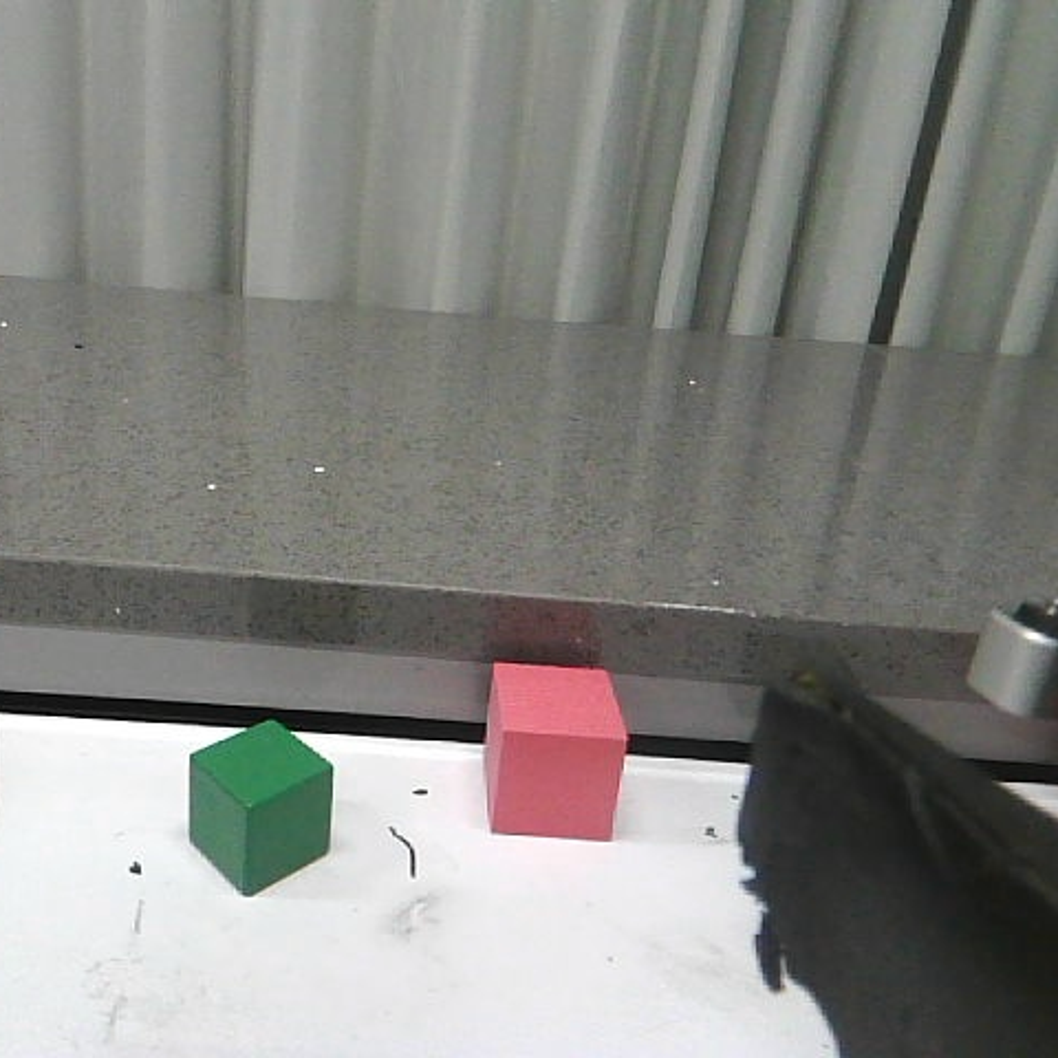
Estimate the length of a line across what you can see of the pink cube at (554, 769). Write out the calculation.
Actual size ~ 8.0 cm
Opposite edges: (550, 834), (561, 669)
Size in pixels = sqrt((561 - 550)**2 + (834 - 669)**2) = 165 px
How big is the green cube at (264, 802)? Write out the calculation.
Actual size ~ 7.5 cm
Opposite edges: (191, 839), (331, 769)
Size in pixels = sqrt((331 - 191)**2 + (839 - 769)**2) = 157 px
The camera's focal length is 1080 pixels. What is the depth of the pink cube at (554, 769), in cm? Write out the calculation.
Depth = focal length * actual size / size in pixels = 1080 * 8.0 / 165 = 52.4 cm
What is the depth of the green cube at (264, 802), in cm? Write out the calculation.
Depth = focal length * actual size / size in pixels = 1080 * 7.5 / 157 = 51.6 cm
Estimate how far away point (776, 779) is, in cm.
9.4
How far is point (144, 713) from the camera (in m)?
0.60
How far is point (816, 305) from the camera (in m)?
1.16
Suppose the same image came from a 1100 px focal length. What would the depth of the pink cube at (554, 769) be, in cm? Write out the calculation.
Depth = focal length * actual size / size in pixels = 1100 * 8.0 / 165 = 53.3 cm
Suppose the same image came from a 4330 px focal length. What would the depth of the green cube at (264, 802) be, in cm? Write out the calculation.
Depth = focal length * actual size / size in pixels = 4330 * 7.5 / 157 = 206.8 cm
